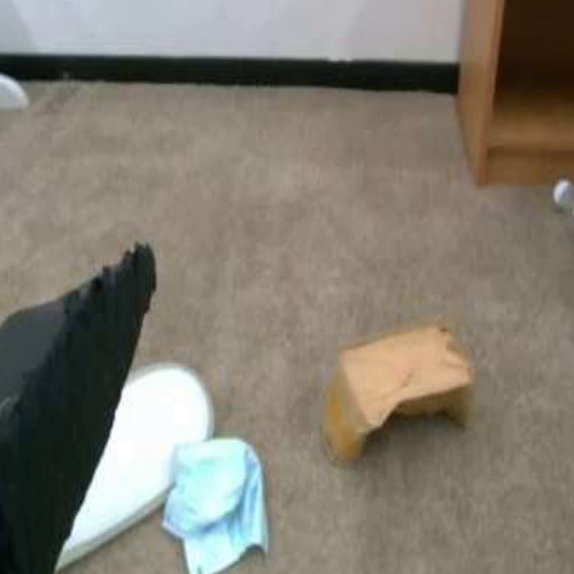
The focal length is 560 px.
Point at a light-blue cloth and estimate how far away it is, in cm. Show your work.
Location: (218, 501)
Edge pixels: (165, 515), (264, 506)
Apparent size = sqrt((264 - 165)**2 + (515 - 506)**2) = 99 px
True size ~ 10.0 cm
Distance from the camera = focal length * true size / apparent size = 560 * 10.0 / 99 = 56.6 cm
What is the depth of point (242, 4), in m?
1.21
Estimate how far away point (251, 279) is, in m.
0.82
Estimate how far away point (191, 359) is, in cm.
72.0
